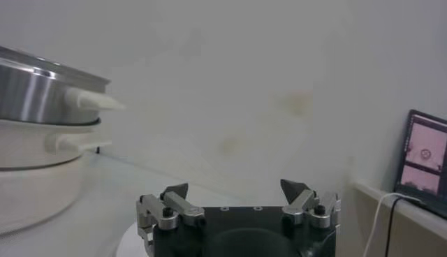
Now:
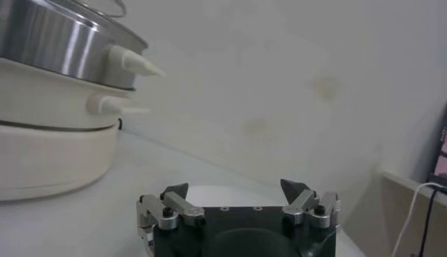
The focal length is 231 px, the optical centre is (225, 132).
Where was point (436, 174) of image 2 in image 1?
[402, 183]
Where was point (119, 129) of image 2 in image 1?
[97, 153]
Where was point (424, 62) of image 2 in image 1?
[384, 78]
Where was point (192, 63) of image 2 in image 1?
[167, 87]
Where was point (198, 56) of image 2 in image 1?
[172, 80]
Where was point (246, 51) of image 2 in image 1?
[218, 74]
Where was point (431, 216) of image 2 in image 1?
[391, 225]
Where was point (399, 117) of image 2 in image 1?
[365, 130]
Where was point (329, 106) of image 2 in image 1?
[299, 122]
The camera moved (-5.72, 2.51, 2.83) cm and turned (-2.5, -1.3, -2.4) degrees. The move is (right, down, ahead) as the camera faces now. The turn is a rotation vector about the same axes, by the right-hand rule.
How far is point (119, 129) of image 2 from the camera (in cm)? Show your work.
Match in image 1: (97, 153)
Lens distortion: small
Corrected for the turn = (97, 153) rotated by (2.5, 1.3, 2.4) degrees = (104, 137)
Disparity in x = 104 - 119 = -15 px
Pixels from centre = 104 - 225 = -121 px
Depth = (focal length * move right - pixels from centre * move ahead) / disparity = (231 * (-5.72) - (-121) * 2.83) / (-15) = (-1321.32 - (-342.43)) / (-15) = -978.89 / (-15) = 65.3 cm
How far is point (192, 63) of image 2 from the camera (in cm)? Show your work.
Match in image 1: (167, 87)
Lens distortion: small
Corrected for the turn = (167, 87) rotated by (2.5, 1.3, 2.4) degrees = (174, 74)
Disparity in x = 174 - 192 = -18 px
Pixels from centre = 174 - 225 = -51 px
Depth = (focal length * move right - pixels from centre * move ahead) / disparity = (231 * (-5.72) - (-51) * 2.83) / (-18) = (-1321.32 - (-144.33)) / (-18) = -1176.99 / (-18) = 65.4 cm
